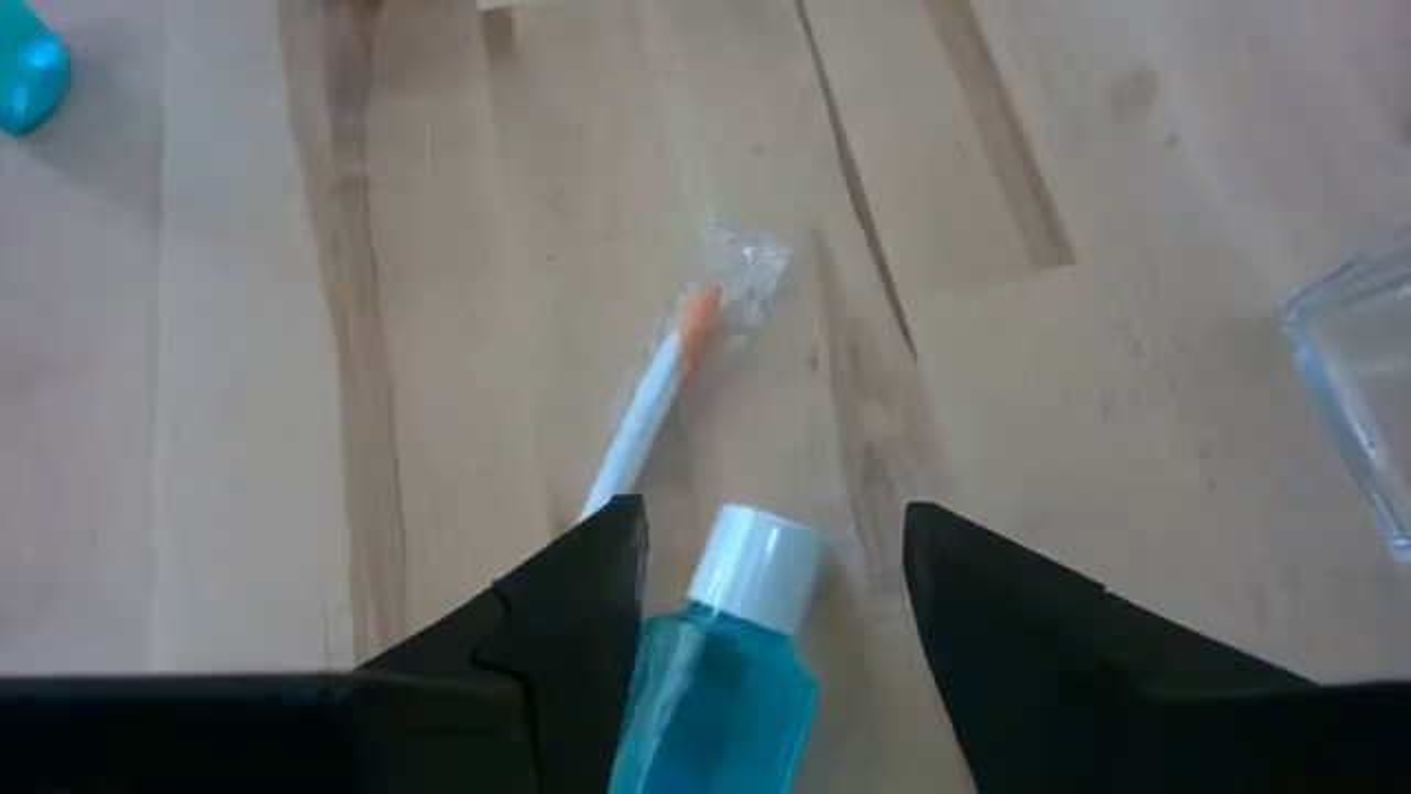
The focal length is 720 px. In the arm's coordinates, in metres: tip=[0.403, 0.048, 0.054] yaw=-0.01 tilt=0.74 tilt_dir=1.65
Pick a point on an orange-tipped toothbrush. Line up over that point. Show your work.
Orange-tipped toothbrush: at (642, 409)
Going straight down, the gripper lands at: (777, 562)
Gap right in the picture: about -0.027 m
Gap up in the picture: about 0.033 m
Picture right, in the arm's axes = (cos(yaw), sin(yaw)) = (cos(-0.01), sin(-0.01)) = (1.000, -0.010)
Picture up, in the arm's axes = (-sin(yaw), cos(yaw)) = (0.010, 1.000)
Move = gap right * picture right + gap up * picture up = -0.027 * (1.000, -0.010) + 0.033 * (0.010, 1.000) = (-0.027, 0.033) m
Target = tip + move = (0.403, 0.048) + (-0.027, 0.033) = (0.376, 0.081) m
Length of the move = sqrt((-0.027)^2 + 0.033^2) = 0.043 m
Lined up already (within 0.02 m)? 0.043 >= 0.02, so no
